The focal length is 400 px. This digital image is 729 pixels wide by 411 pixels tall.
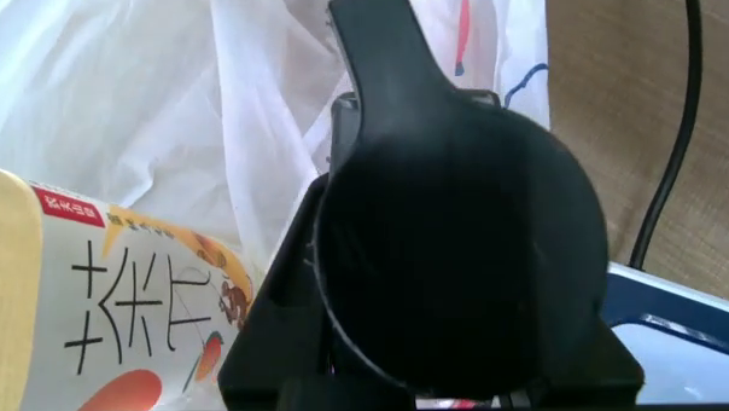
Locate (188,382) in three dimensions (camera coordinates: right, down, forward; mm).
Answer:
(-53, 54, 119)

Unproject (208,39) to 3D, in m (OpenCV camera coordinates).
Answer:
(-0.078, -0.082, 0.194)

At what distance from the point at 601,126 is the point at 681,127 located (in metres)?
0.036

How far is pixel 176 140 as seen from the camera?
18.8 cm

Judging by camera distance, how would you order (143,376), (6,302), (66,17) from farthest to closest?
(66,17), (143,376), (6,302)

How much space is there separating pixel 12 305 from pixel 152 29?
0.548ft

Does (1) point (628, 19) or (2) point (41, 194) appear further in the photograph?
(1) point (628, 19)

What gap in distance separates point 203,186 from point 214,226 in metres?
0.020

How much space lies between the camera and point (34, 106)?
0.171m

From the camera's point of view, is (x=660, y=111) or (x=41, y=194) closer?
(x=41, y=194)

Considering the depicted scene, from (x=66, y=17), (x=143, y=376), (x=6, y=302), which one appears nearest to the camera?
(x=6, y=302)

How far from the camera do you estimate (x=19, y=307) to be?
70mm

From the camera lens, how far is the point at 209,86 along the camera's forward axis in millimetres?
190

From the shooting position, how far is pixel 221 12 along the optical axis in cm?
19.4

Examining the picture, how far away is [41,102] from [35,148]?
0.84 inches

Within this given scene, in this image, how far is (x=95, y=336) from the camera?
83mm

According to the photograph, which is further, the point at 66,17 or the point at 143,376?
the point at 66,17

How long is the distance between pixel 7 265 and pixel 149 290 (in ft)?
0.108

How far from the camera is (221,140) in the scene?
0.183m

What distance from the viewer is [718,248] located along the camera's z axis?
0.164 m

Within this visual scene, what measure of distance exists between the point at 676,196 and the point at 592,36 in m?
0.086

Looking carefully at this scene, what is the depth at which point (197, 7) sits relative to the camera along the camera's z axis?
196 millimetres

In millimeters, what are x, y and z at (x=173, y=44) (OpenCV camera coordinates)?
(-96, -81, 196)
